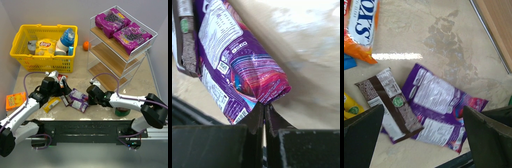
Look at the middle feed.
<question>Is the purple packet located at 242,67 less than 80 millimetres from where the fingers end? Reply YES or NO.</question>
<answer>YES.</answer>
